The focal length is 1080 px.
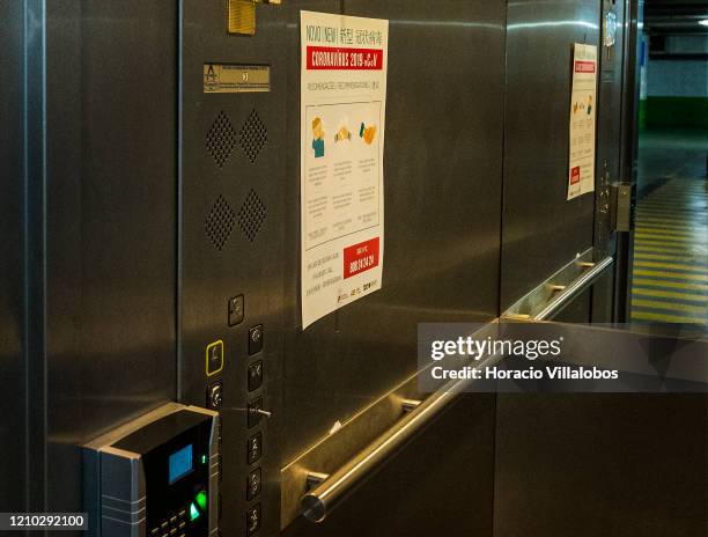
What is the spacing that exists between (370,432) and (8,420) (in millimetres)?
950

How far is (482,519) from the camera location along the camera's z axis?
8.67 feet

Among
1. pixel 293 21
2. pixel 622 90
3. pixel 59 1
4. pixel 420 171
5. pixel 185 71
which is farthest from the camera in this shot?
pixel 622 90

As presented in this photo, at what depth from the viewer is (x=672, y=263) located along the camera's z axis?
30.0 feet

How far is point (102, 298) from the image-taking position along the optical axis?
1.18 metres

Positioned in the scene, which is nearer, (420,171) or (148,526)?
(148,526)

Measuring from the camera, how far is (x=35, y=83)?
1058 millimetres

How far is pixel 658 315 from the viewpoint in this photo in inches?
271

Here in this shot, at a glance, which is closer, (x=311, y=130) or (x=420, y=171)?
(x=311, y=130)

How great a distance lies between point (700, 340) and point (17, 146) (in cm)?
176

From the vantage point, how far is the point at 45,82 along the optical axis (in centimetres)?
106

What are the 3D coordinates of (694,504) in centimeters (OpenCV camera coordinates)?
(78, 54, 246)

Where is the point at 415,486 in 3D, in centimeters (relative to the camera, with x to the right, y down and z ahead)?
(13, 45, 220)

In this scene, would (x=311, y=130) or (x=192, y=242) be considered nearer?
(x=192, y=242)

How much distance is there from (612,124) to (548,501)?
1417mm

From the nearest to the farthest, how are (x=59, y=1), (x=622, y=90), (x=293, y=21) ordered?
(x=59, y=1)
(x=293, y=21)
(x=622, y=90)

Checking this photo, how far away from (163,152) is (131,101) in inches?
3.5

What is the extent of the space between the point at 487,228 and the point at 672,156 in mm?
20432

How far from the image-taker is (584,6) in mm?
3037

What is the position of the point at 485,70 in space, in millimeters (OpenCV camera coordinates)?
(281, -425, 2303)

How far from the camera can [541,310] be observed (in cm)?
277

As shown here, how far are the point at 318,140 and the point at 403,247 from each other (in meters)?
0.41

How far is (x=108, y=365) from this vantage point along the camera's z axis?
1203 millimetres
